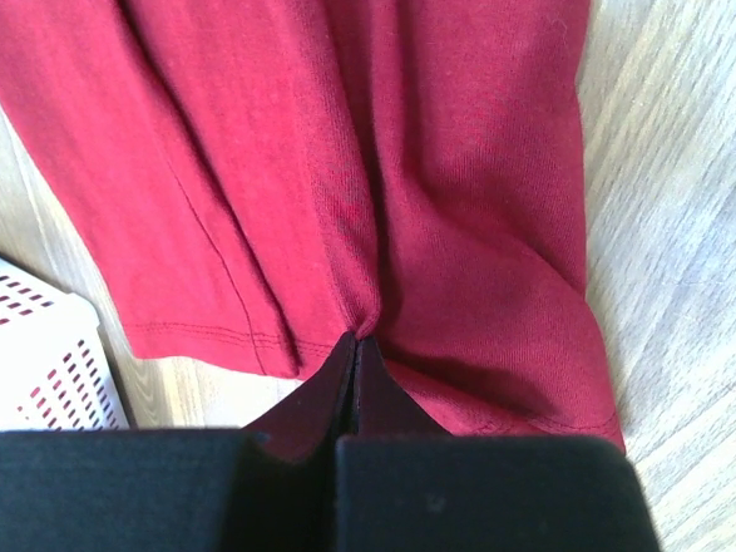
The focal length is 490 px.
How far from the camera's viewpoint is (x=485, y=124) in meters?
0.142

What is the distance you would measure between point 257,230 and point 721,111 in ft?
0.542

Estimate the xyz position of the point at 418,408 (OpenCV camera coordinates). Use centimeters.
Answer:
(0.9, 2.4, 8.8)

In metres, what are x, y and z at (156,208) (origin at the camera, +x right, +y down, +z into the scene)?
(-0.100, -0.032, 0.232)

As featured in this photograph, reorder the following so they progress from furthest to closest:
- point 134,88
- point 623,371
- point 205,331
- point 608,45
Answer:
point 205,331 → point 134,88 → point 623,371 → point 608,45

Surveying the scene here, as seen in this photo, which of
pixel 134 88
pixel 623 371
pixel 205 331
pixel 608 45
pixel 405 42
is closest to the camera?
pixel 608 45

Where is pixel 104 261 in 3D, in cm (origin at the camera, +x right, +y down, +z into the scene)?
(-14.7, -0.8, 27.6)

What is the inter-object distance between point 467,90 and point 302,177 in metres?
0.071

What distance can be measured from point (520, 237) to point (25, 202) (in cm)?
29.8

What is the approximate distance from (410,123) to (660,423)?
0.453ft

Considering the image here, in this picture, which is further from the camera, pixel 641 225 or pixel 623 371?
pixel 623 371

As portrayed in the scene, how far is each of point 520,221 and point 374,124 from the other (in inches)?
2.17

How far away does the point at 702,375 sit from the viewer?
0.511 feet

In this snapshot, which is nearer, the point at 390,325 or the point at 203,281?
the point at 390,325

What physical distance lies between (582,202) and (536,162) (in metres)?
0.018

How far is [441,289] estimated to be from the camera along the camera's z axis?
6.57 inches

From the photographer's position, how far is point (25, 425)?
0.948ft

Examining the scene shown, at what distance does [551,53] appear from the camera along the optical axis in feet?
0.409

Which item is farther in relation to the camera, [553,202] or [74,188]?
[74,188]

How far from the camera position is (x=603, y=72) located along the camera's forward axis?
124mm

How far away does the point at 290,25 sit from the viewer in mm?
145

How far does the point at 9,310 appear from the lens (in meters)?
0.303

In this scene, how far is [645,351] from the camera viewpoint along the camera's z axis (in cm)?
16.1
